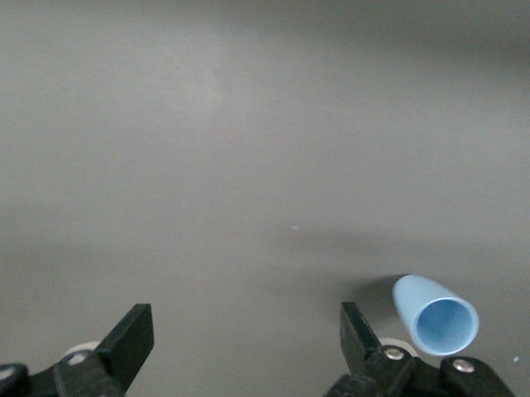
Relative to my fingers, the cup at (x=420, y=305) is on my right.
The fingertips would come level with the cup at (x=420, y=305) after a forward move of 9.8 in.
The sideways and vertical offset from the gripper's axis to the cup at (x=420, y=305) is 8.3 in right and 3.8 in down.
